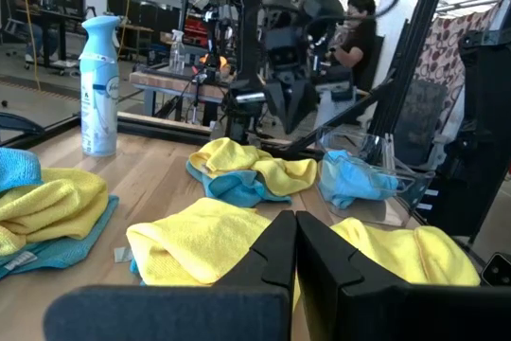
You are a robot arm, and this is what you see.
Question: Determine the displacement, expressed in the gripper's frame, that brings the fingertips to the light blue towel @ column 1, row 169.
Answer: Left 29.2 centimeters, then down 4.9 centimeters, then forward 20.2 centimeters.

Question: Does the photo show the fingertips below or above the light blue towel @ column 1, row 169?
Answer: Below.

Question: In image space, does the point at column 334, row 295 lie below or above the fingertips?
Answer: Below.

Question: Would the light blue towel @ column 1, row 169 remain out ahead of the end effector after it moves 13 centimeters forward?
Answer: Yep.

